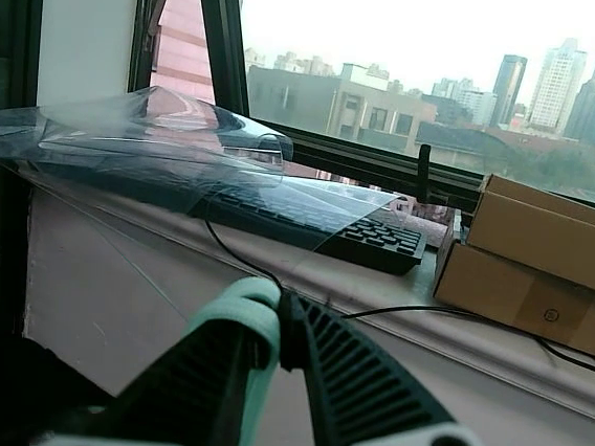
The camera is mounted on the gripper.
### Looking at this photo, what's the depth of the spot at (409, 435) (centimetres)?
The camera sees the spot at (409, 435) at a depth of 8.1 cm.

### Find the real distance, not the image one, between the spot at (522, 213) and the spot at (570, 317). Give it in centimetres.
The distance of the spot at (522, 213) from the spot at (570, 317) is about 7.9 cm.

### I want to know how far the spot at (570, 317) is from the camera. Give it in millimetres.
The estimated depth of the spot at (570, 317) from the camera is 308 mm.

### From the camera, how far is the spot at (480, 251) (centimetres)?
The camera is separated from the spot at (480, 251) by 31.4 cm.

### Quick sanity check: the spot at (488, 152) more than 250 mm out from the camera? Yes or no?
Yes

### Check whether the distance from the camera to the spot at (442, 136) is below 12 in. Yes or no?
No

